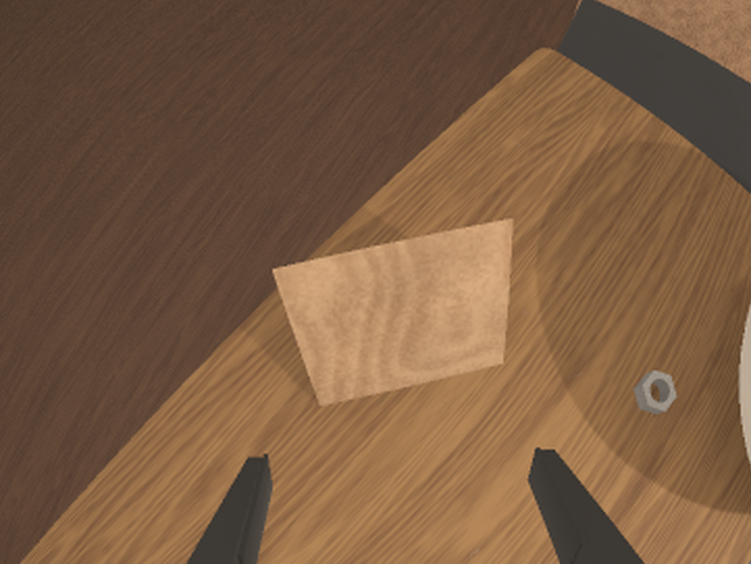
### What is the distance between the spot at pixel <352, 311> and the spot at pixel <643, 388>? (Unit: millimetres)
202

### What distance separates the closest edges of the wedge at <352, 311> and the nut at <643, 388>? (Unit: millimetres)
99

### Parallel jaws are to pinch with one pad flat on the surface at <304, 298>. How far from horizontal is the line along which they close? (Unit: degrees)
28

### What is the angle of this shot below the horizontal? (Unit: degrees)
67

